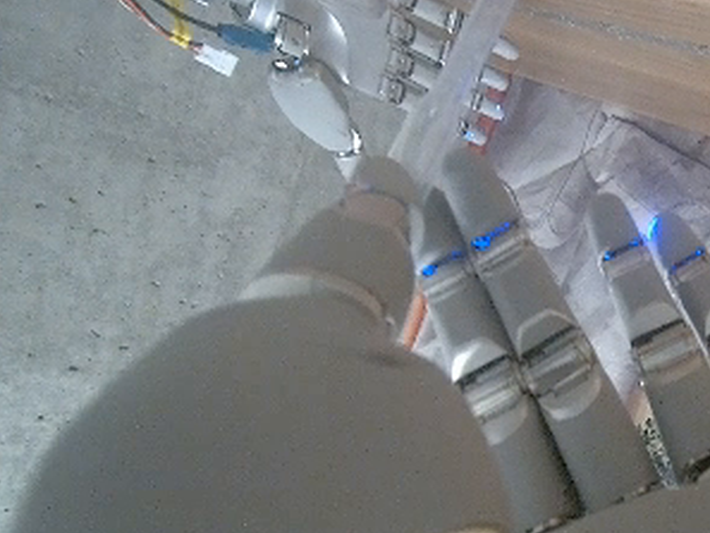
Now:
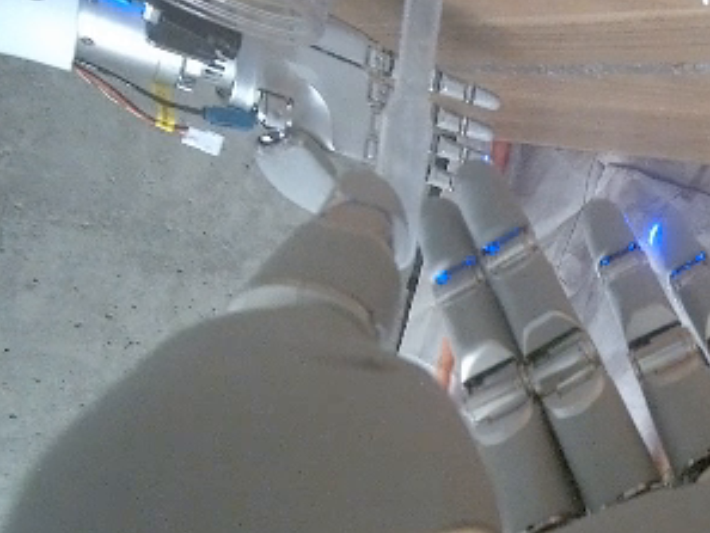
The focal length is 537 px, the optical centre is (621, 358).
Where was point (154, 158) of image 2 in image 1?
[128, 35]
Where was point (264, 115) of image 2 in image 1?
[281, 41]
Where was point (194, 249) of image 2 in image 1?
[168, 139]
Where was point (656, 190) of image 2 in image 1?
[655, 151]
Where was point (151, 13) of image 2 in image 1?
out of view
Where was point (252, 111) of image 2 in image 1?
[269, 34]
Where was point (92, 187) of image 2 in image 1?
[58, 57]
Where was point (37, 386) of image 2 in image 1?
out of view
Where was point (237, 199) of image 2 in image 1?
[218, 91]
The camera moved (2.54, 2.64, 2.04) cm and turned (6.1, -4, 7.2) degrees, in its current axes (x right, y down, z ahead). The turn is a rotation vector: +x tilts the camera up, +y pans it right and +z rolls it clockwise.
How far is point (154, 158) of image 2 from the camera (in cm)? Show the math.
In image 1: (128, 35)
Lens distortion: small, but non-square pixels can throw off triangulation
Estimated depth ≈ 68.8 cm
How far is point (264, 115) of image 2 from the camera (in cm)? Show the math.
In image 1: (281, 41)
Lens distortion: small, but non-square pixels can throw off triangulation
Estimated depth ≈ 36.6 cm
